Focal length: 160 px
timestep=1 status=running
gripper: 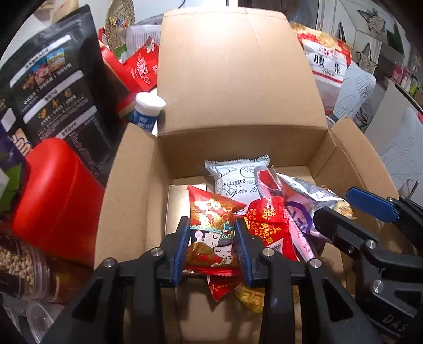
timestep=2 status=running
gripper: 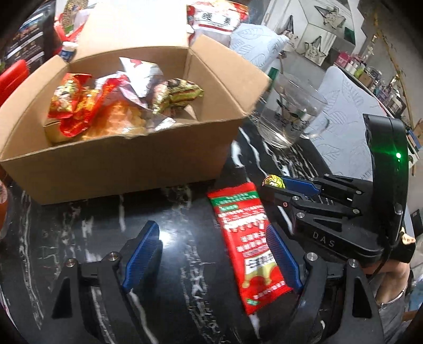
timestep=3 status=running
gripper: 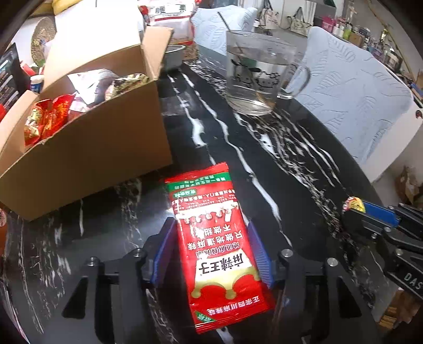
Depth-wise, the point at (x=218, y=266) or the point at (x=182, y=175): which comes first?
The point at (x=218, y=266) is the nearer one.
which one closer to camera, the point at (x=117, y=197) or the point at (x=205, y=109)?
Closer: the point at (x=117, y=197)
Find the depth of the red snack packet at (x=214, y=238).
0.111 metres from the camera.
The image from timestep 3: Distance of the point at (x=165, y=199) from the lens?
I'd estimate 0.138 metres.
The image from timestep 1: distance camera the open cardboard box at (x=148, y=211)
Maybe 0.126 metres.
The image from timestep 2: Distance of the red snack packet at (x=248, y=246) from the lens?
I'd say 0.142 metres.
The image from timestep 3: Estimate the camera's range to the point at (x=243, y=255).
It's about 0.105 metres away.
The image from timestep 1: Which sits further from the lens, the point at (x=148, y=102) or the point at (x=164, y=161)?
the point at (x=164, y=161)
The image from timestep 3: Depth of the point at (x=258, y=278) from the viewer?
Depth: 0.095 metres.
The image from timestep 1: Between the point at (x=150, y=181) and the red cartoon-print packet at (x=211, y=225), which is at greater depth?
The farther one is the point at (x=150, y=181).
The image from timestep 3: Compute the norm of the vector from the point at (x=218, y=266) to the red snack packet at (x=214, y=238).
Around 0.021 metres.
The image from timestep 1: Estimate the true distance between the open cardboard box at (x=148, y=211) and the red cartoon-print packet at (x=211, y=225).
About 0.056 metres.
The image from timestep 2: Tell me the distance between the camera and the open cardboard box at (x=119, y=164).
The depth is 0.108 metres.
